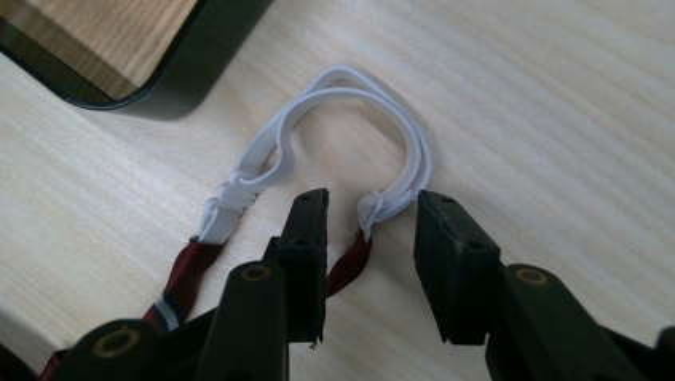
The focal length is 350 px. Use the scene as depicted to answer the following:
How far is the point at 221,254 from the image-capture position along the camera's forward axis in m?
0.122

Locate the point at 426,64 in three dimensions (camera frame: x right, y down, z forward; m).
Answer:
(0.029, -0.041, 0.113)

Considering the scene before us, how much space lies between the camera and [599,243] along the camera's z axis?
11.4cm

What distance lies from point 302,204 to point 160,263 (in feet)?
0.228

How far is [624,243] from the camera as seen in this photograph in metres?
0.114

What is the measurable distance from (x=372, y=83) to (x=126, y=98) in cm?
7.0

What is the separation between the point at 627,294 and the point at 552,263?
2.7cm

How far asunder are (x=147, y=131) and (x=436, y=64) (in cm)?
10.1

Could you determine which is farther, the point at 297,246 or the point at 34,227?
the point at 34,227

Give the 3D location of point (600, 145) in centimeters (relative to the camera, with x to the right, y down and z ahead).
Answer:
(8.6, -1.5, 11.2)

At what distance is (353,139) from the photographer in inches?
4.57

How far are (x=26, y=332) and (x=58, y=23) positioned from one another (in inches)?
4.35

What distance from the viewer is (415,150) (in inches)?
4.41

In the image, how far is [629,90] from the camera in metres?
0.110

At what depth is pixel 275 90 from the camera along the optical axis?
0.117 meters

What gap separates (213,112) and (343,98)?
0.045m

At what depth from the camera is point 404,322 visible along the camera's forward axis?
0.393ft

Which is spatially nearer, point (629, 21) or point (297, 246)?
point (297, 246)

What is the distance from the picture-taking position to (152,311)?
9.7 cm

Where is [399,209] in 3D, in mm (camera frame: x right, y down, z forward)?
(21, 6, 115)

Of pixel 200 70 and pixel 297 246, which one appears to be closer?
pixel 297 246
